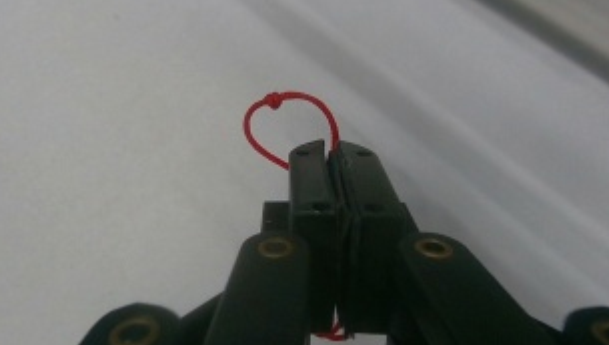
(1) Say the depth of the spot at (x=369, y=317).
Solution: 3.3 in
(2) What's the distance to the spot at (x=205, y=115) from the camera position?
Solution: 7.0 in
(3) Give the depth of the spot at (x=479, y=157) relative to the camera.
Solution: 6.6 in
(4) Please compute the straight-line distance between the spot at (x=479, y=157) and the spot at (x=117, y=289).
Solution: 5.7 in
